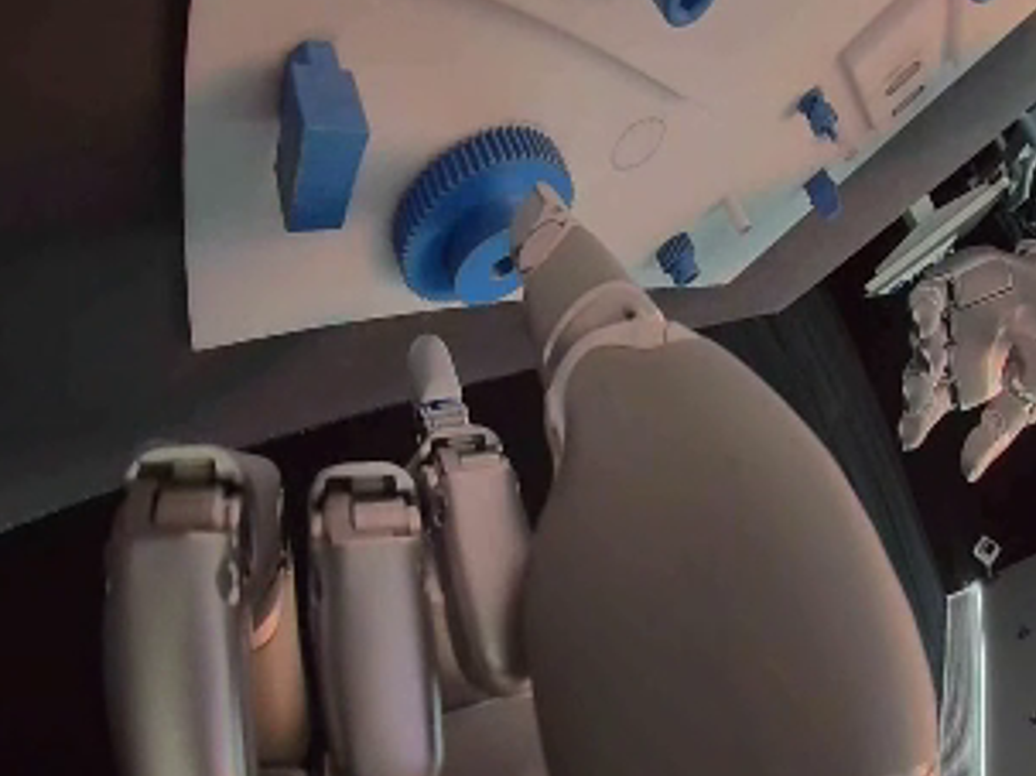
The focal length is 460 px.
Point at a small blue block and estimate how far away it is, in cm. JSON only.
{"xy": [319, 135], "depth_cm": 6.5}
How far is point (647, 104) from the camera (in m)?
0.139
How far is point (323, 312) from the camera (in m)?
0.145
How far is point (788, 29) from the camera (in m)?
0.132
